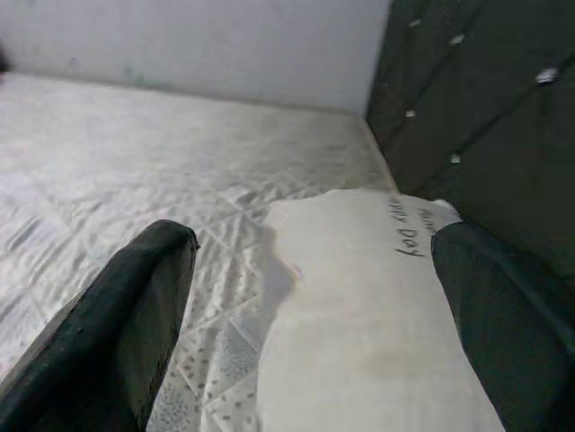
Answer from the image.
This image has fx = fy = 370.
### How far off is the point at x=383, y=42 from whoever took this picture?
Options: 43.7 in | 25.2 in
43.7 in

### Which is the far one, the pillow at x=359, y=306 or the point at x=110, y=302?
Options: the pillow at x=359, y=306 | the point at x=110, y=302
the pillow at x=359, y=306

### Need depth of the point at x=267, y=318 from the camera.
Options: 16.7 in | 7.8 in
16.7 in

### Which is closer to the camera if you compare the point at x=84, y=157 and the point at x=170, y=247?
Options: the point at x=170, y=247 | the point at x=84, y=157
the point at x=170, y=247

